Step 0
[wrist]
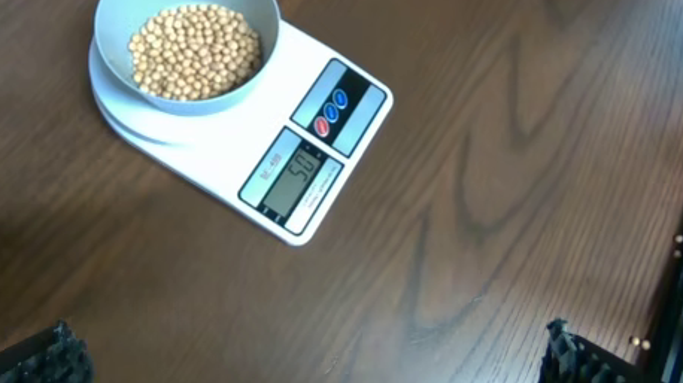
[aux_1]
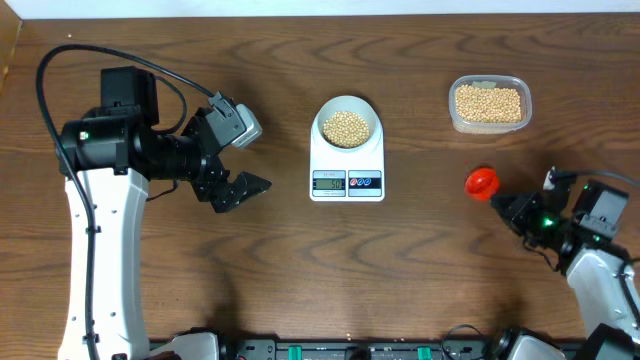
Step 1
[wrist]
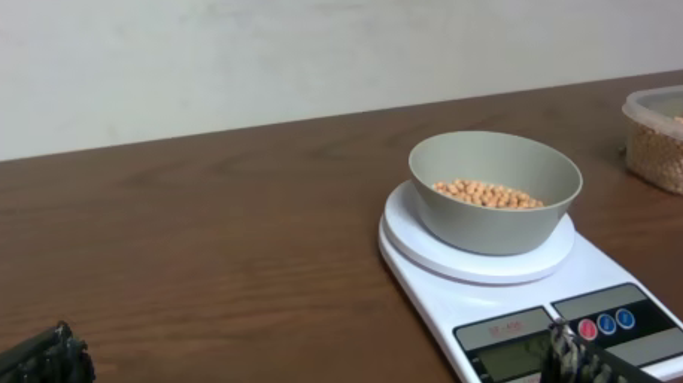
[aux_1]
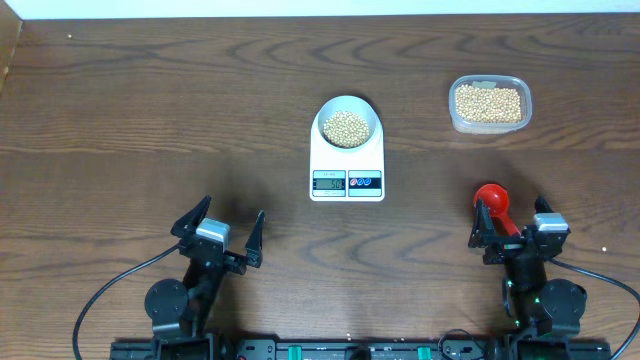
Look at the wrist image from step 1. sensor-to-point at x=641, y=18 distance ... 75.0cm
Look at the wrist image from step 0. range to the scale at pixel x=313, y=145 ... 37.2cm
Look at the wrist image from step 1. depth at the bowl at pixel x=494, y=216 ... 30.8cm
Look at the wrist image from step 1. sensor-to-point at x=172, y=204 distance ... 46.3cm
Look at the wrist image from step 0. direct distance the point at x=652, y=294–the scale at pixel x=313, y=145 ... 30.0cm
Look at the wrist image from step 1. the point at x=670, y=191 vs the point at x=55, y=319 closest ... The point at x=55, y=319
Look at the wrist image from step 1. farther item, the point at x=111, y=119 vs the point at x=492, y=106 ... The point at x=492, y=106
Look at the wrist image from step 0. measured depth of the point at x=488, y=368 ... 36.2cm
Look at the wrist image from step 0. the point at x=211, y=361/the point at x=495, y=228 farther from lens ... The point at x=495, y=228
